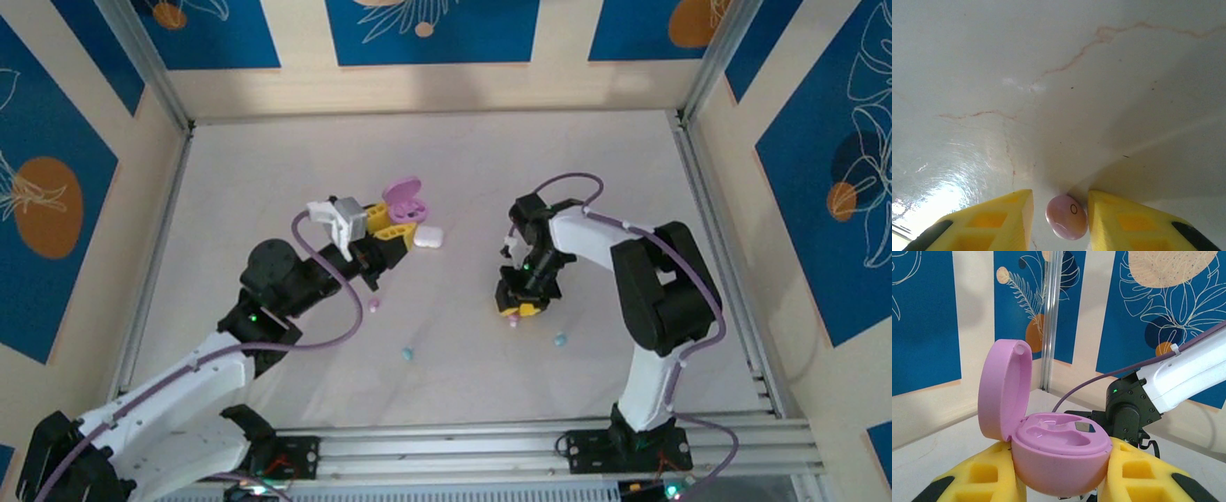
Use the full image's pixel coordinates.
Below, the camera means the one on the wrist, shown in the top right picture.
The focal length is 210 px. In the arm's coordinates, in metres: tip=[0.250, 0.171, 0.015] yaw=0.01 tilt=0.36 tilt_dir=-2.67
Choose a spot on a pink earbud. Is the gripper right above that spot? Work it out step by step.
Pink earbud: at (1067, 217)
Going straight down, the gripper lands at: (1060, 198)
Gap right in the picture ~ 0.005 m
Gap up in the picture ~ -0.001 m
Picture right, in the arm's axes = (cos(yaw), sin(yaw)) = (cos(0.01), sin(0.01)) = (1.000, 0.010)
Picture up, in the arm's axes = (-sin(yaw), cos(yaw)) = (-0.010, 1.000)
Move = gap right * picture right + gap up * picture up = 0.005 * (1.000, 0.010) + (-0.001) * (-0.010, 1.000) = (0.005, -0.001) m
Target = tip + move = (0.250, 0.171) + (0.005, -0.001) = (0.255, 0.170) m
Distance to move = sqrt(0.005**2 + (-0.001)**2) = 0.005 m
Lined up (within 0.02 m)? 0.005 < 0.02, so yes
